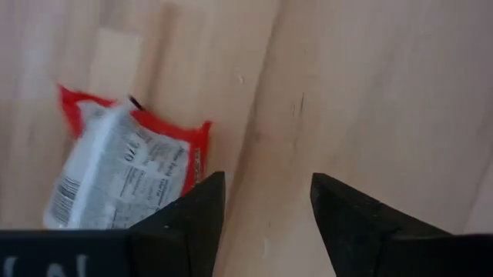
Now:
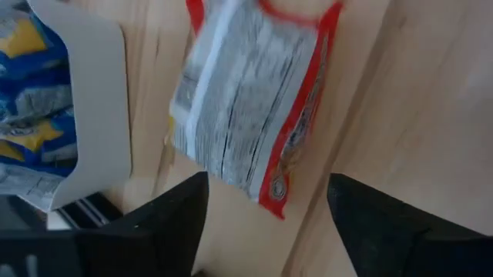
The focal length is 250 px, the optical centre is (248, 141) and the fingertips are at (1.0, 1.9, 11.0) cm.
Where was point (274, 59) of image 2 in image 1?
[151, 180]
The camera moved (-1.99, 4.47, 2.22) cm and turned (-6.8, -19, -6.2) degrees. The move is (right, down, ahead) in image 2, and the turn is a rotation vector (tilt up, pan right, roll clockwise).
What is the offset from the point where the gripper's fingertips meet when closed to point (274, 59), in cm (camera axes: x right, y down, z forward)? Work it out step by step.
In image 1: (151, 180)
Lens distortion: small
Without the rotation = (151, 180) rotated by (6.8, 19, 6.2) degrees = (237, 143)
Parallax in y = 143 - 59 = 84 px
Pixels from centre = 143 - 141 = 2 px
Depth = (focal length * move down - pixels from centre * move ahead) / parallax = (250 * 4.47 - 2 * 2.22) / 84 = (1117.5 - 4.44) / 84 = 1113.06 / 84 = 13.3 cm
Right of the camera = (x - centre x) * depth / focal length = (274 - 248) * 13.3 / 250 = 1.4 cm
Down from the camera = (y - centre y) * depth / focal length = (59 - 141) * 13.3 / 250 = -4.4 cm
Offset = (right, down, depth) - fingertips = (1.4, -4.4, 13.3) - (1.0, 1.9, 11.0) = (0.4, -6.3, 2.3) cm
Would closing now pinch that exact spot? no
